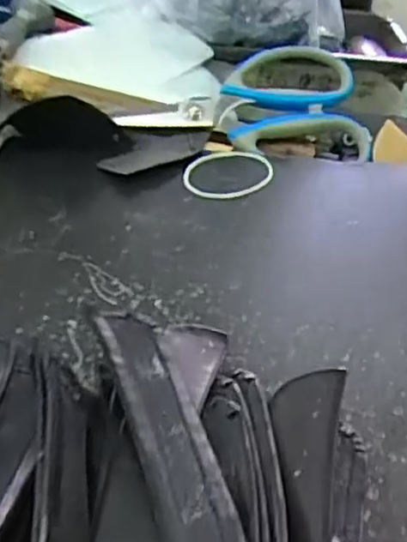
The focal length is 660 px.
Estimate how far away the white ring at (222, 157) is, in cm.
37.7
